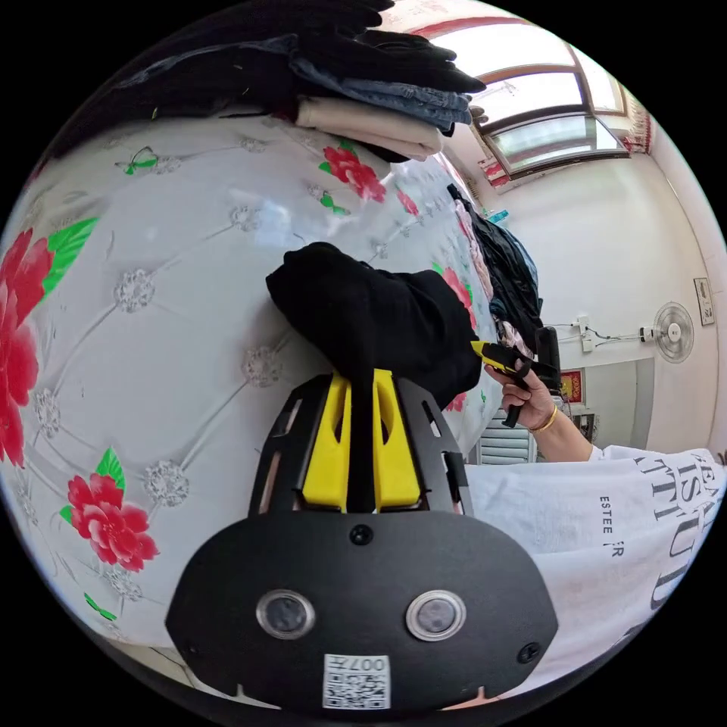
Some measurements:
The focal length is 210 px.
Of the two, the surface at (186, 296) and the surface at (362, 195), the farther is the surface at (362, 195).
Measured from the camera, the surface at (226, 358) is 169 millimeters away.
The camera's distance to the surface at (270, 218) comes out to 209 millimeters.
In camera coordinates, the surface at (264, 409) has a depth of 189 millimeters.
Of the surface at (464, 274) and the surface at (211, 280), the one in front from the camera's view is the surface at (211, 280).
